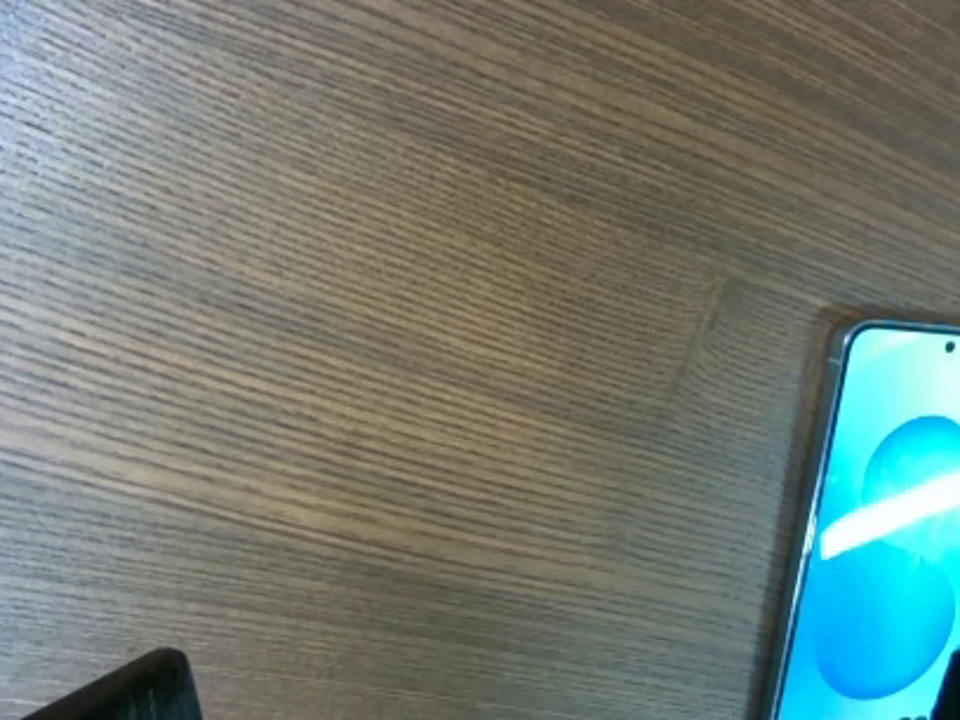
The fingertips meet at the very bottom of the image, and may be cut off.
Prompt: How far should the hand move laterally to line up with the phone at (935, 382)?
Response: Right by 0.106 meters

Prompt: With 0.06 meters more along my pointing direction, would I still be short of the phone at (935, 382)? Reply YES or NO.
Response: YES

